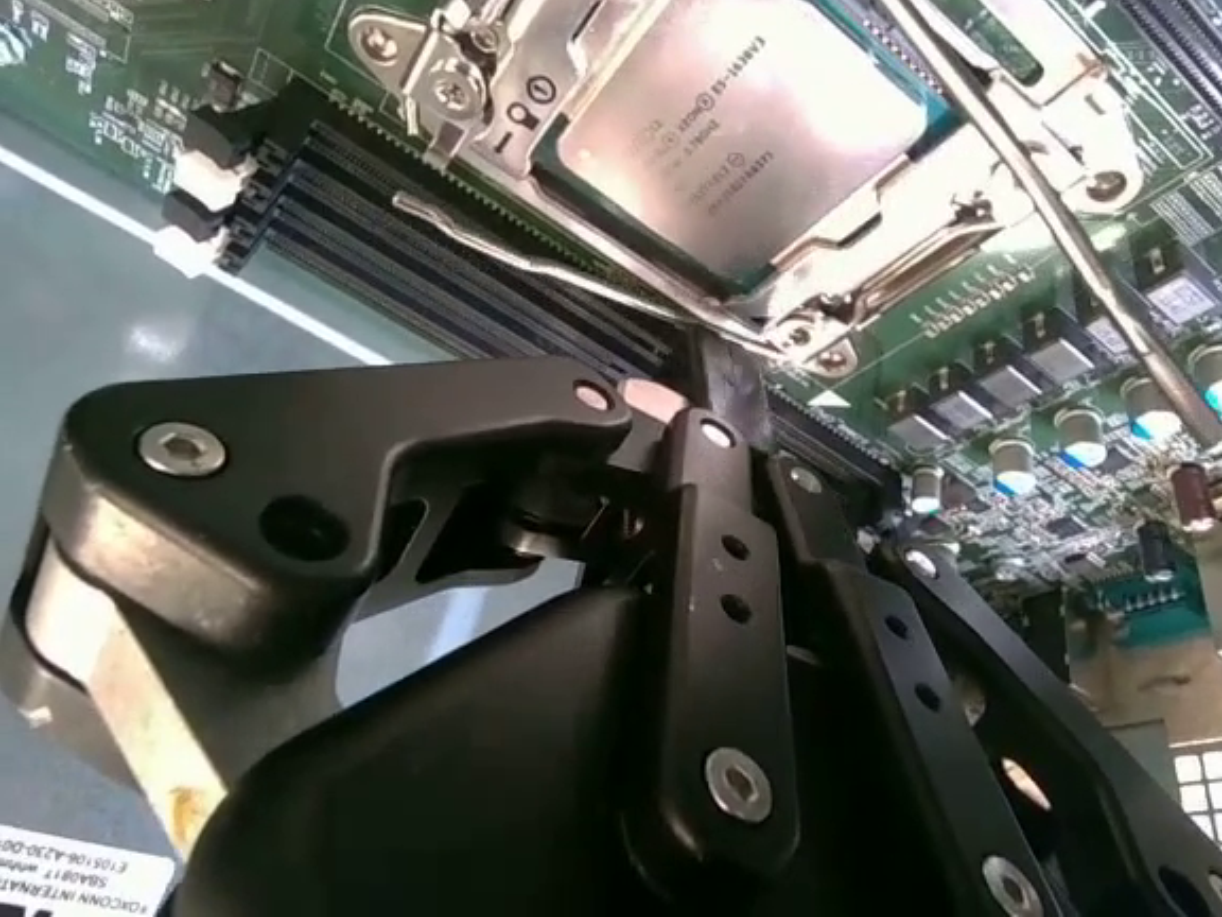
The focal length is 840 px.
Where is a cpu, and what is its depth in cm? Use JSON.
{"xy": [728, 109], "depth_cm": 11.4}
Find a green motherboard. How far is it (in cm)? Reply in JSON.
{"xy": [124, 5], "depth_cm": 12.8}
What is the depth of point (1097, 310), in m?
0.133
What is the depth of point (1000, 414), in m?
0.162
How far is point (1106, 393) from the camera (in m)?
0.153
